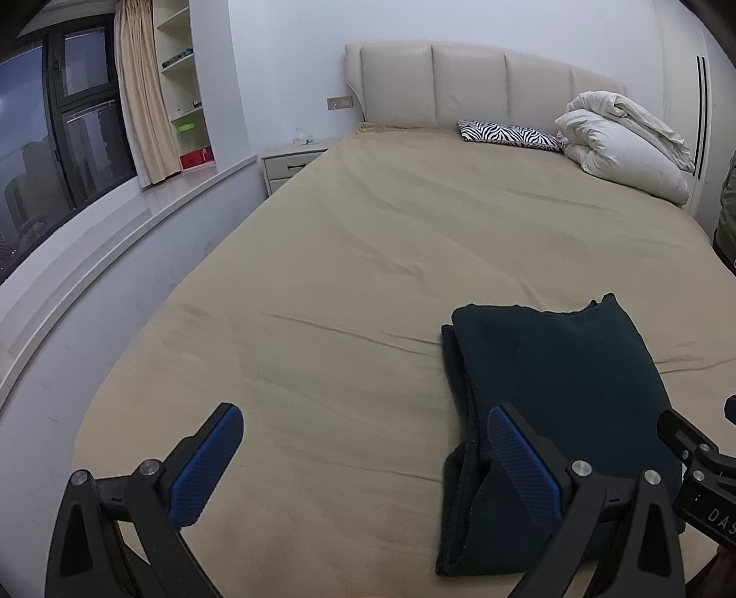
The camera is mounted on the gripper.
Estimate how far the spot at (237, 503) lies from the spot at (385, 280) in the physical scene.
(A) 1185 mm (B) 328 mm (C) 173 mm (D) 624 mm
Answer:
B
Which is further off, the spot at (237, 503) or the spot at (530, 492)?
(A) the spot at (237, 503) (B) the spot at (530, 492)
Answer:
A
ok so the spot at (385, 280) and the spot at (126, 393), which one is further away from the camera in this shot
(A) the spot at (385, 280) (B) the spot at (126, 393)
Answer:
A
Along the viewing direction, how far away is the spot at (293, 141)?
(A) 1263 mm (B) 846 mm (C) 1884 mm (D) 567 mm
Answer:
C
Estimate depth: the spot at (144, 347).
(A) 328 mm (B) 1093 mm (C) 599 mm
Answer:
A
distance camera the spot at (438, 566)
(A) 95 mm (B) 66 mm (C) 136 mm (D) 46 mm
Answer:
C
